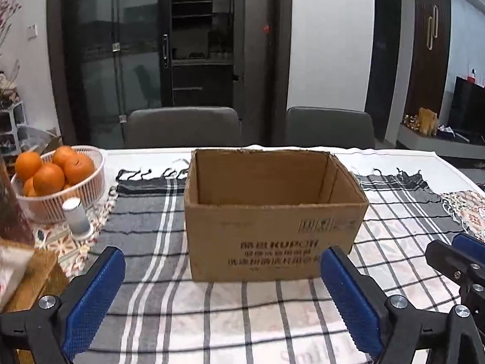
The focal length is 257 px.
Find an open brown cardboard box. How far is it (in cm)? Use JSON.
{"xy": [274, 216], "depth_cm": 29.1}
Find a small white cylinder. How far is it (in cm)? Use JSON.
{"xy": [77, 218], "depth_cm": 41.0}
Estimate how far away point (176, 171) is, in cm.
65.9
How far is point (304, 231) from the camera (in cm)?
30.4
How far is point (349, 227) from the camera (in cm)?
30.3
